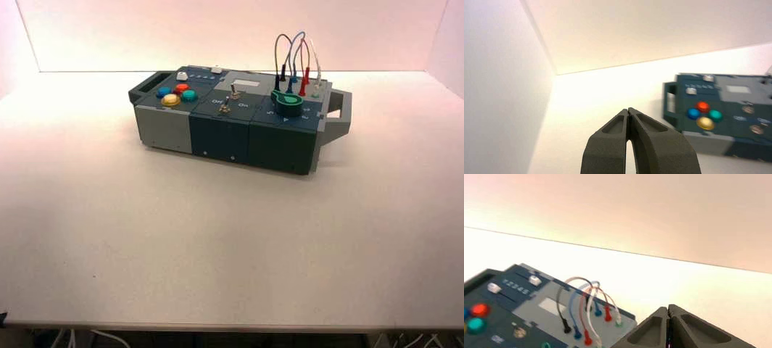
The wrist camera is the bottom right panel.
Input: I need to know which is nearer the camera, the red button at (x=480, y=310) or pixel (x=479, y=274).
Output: the red button at (x=480, y=310)
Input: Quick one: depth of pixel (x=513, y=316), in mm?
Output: 480 millimetres
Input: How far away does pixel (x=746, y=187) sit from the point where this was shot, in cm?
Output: 55.0 centimetres
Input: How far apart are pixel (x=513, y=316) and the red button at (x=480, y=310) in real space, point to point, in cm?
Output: 5.9 centimetres
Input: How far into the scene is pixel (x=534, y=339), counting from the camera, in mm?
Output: 439 millimetres
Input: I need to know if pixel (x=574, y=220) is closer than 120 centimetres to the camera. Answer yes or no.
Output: yes
